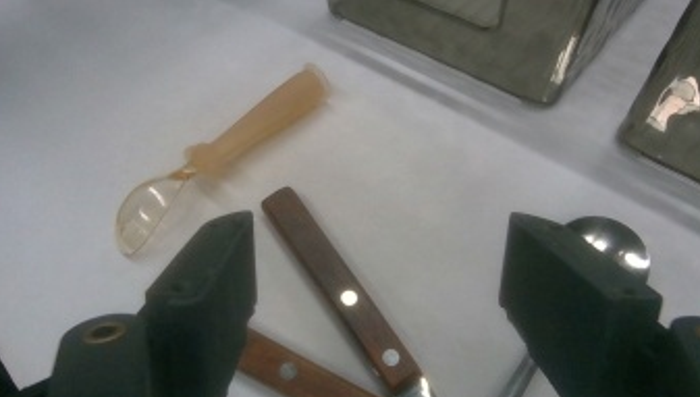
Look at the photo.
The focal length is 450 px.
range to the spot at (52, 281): 193 millimeters.
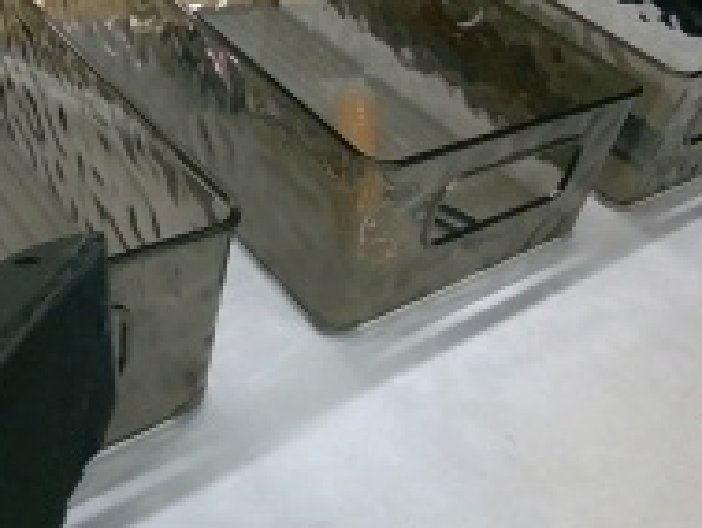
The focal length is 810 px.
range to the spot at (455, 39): 399 millimeters.
